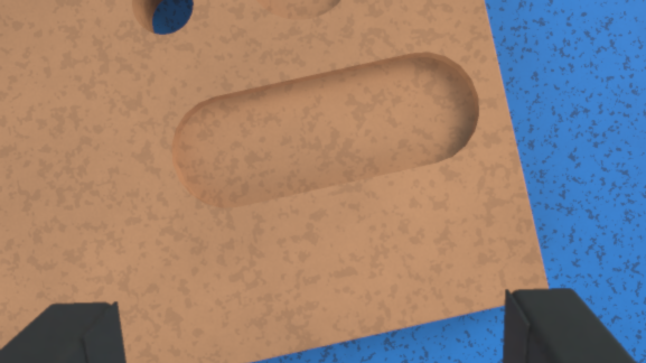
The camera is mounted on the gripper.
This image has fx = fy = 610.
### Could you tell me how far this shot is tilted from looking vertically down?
4 deg

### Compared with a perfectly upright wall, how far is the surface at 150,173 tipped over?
90 deg

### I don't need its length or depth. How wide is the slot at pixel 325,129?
1.2 inches

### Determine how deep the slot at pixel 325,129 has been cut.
0.2 inches

